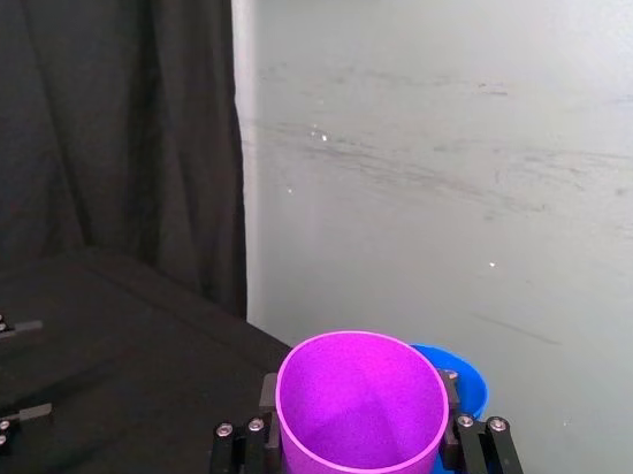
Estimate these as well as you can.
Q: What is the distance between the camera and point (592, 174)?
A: It's about 21.1 in away.
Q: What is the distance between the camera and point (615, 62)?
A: It's about 19.4 in away.
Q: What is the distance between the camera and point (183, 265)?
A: It's about 36.3 in away.
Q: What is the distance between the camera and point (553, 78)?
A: It's about 21.1 in away.
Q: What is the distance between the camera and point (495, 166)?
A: It's about 24.0 in away.
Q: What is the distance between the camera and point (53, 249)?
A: It's about 30.2 in away.
